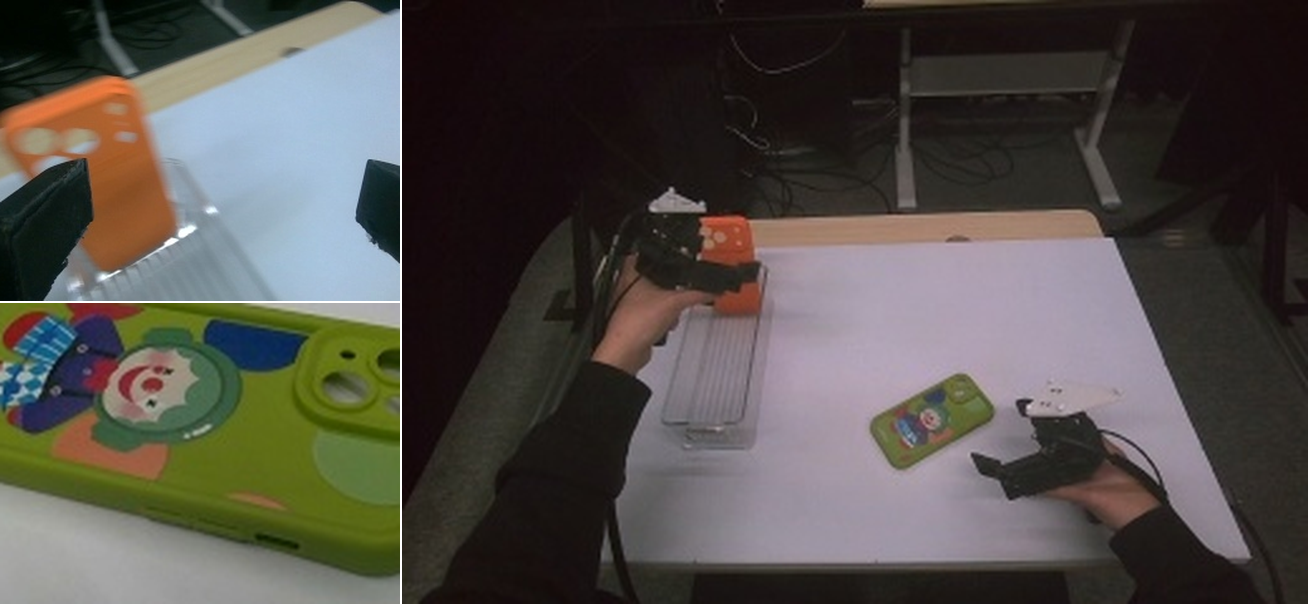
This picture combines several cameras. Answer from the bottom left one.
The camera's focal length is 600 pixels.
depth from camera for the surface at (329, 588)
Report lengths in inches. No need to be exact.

About 5 inches

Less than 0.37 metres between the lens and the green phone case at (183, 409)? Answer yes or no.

Yes

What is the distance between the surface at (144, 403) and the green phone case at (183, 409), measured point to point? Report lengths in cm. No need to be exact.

About 1 centimetre

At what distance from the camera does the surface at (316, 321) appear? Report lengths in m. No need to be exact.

About 0.18 metres

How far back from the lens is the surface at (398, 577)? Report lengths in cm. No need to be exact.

About 14 centimetres

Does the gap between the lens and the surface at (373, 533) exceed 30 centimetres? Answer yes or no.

No

